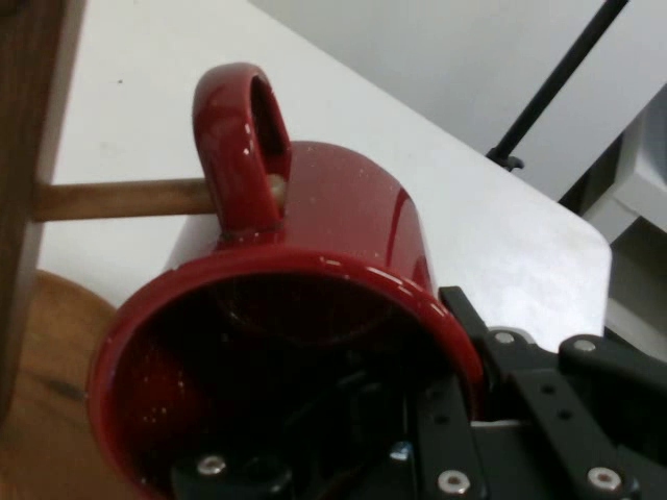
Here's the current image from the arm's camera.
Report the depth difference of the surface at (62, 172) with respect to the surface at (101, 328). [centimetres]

6.9

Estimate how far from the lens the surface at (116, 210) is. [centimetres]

15.7

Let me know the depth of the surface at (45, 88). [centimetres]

13.1

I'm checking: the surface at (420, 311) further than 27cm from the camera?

no

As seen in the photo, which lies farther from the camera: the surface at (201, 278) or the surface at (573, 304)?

surface at (573, 304)

